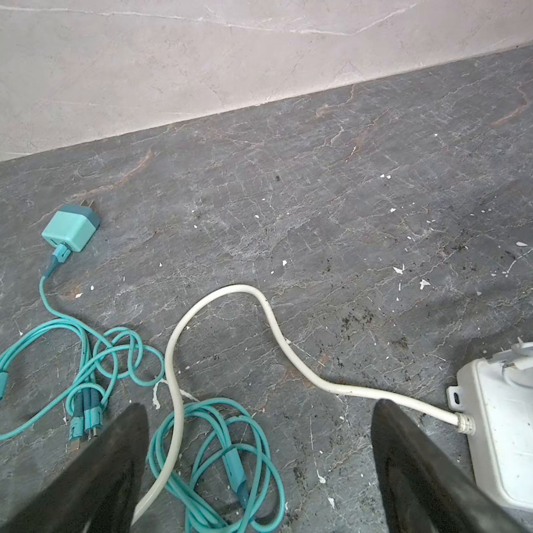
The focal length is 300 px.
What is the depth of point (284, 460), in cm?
21.6
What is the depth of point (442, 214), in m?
0.328
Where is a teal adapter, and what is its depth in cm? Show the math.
Pixel: (75, 223)
Opposite edges: (47, 224), (81, 249)
Size in the image = √((81 − 47)² + (249 − 224)²) = 42 px
Real size ≈ 4.6 cm
Depth = focal length × real size / size in the image = 300 × 4.6 / 42 = 32.9 cm
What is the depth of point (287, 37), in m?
0.455
